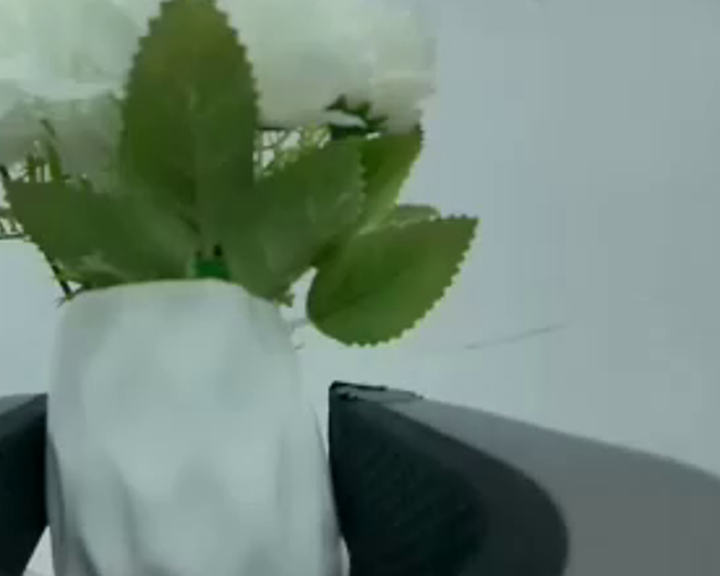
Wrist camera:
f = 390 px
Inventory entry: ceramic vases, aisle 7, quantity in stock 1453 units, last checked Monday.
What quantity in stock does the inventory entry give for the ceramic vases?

1453 units

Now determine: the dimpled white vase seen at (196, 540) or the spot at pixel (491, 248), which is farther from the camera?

spot at pixel (491, 248)

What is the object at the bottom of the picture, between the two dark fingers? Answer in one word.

Vase

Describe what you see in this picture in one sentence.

A white vase with white flowers and green serrated leaves sits between two dark gripper fingers against a pale, plain background.

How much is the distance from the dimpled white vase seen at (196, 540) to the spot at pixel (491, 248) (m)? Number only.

1.31

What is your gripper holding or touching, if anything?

A white vase of flowers

